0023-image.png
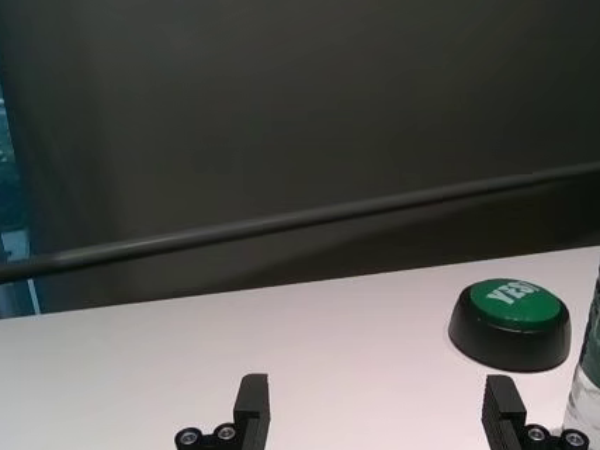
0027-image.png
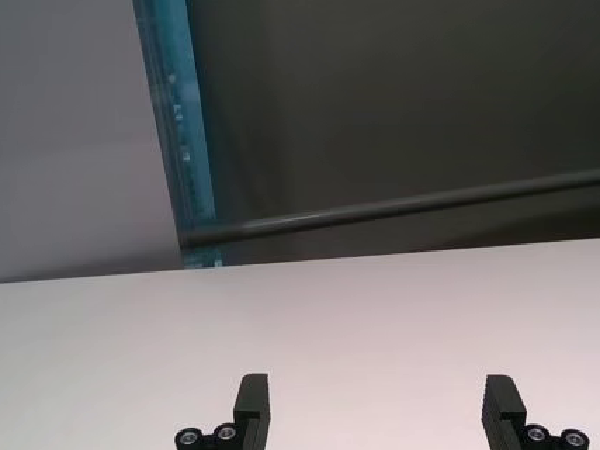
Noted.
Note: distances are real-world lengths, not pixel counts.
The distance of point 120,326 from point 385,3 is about 0.616 m.
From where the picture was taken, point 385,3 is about 0.810 m away.
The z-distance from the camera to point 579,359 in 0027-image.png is 0.327 m.
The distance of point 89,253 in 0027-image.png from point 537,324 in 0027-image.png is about 0.393 m.
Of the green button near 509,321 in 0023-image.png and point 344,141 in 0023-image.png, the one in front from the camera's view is the green button near 509,321 in 0023-image.png.
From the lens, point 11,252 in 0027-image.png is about 0.516 m away.
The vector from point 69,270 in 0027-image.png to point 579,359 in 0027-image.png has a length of 0.438 m.
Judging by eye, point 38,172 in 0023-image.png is 0.780 m from the camera.
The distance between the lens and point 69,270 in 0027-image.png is 0.528 m.
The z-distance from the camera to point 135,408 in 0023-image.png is 0.334 m.
